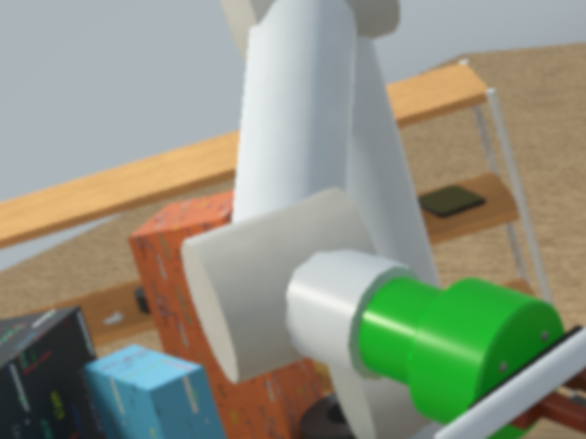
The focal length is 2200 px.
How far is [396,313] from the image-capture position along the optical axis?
43.16 inches

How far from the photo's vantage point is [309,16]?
1266 millimetres

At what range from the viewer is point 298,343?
3.731 ft

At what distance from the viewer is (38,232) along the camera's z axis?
9.348 ft

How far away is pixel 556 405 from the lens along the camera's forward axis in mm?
1042

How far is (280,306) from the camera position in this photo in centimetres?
113.0

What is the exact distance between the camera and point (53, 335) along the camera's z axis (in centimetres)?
129.6
